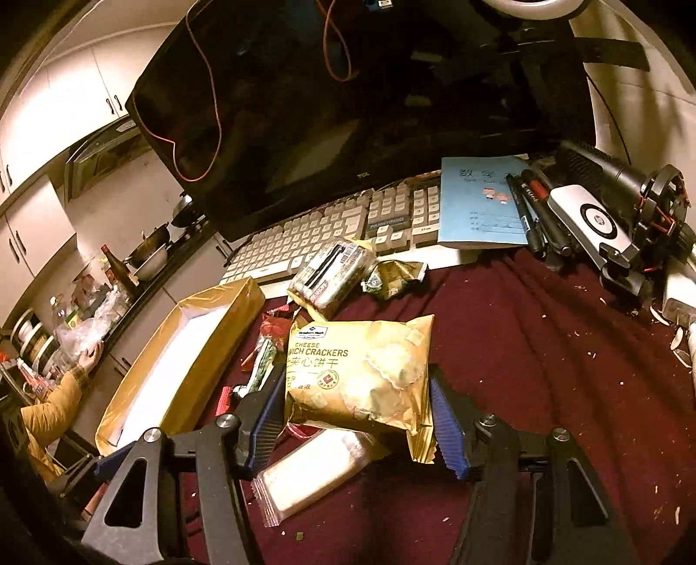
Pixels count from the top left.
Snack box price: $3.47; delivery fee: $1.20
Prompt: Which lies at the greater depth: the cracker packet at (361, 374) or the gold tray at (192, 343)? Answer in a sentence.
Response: I think the gold tray.

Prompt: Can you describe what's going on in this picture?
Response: A gripper holds a yellow packet of cheese crackers above a dark red cloth, with snacks, an open box, a keyboard, a screen and a kitchen area behind it.

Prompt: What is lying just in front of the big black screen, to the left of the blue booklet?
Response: It is a light-coloured computer keyboard.

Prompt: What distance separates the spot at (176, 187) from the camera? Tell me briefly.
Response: Depth: 1431 millimetres.

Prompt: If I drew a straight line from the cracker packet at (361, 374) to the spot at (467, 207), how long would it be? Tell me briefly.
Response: Close to 220 millimetres.

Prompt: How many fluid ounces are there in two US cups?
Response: There are 16 US fluid ounces in two US cups.

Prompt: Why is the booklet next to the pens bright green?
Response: It isn't green; it's light blue.

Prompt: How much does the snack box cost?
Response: It costs $3.47.

